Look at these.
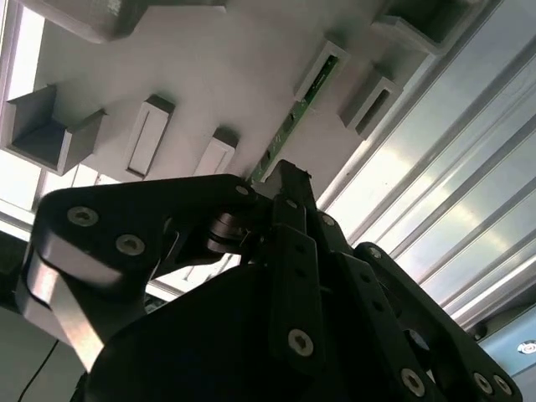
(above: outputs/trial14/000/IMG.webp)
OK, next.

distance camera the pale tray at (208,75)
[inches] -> Maybe 8.0 inches.
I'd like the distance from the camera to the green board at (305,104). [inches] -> Roughly 7.8 inches.
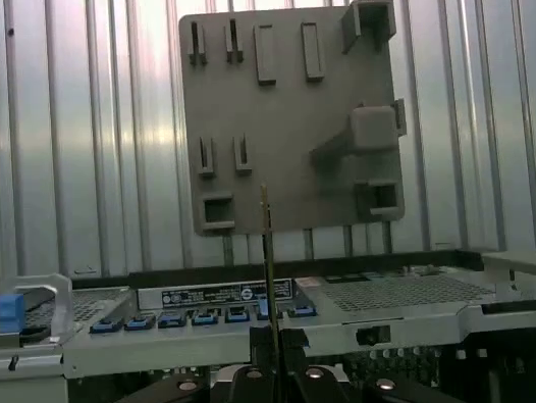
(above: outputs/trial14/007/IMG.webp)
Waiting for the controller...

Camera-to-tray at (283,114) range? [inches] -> The tray at (283,114) sits about 15.4 inches away.
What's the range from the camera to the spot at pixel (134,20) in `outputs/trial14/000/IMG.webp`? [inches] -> About 3.1 inches from the camera.
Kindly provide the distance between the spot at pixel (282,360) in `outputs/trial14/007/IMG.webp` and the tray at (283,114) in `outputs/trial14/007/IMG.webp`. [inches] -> About 11.4 inches.
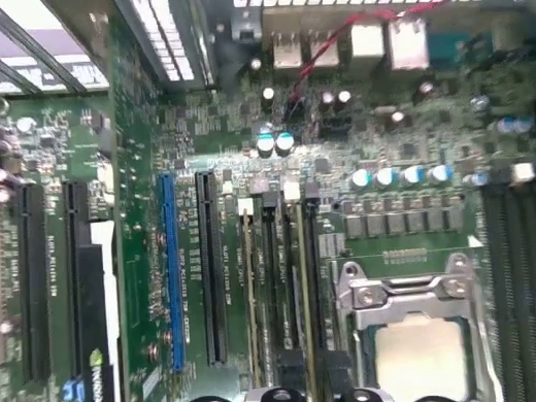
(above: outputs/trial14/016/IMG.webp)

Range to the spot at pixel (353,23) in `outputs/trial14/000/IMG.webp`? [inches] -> The camera is 7.3 inches from the spot at pixel (353,23) in `outputs/trial14/000/IMG.webp`.
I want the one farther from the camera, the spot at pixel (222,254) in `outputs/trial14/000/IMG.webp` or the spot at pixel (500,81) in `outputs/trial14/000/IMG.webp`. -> The spot at pixel (500,81) in `outputs/trial14/000/IMG.webp`, by depth.
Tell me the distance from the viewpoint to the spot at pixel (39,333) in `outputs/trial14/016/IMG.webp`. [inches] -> Around 7.4 inches.
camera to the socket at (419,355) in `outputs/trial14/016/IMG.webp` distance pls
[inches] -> It's 7.5 inches away.
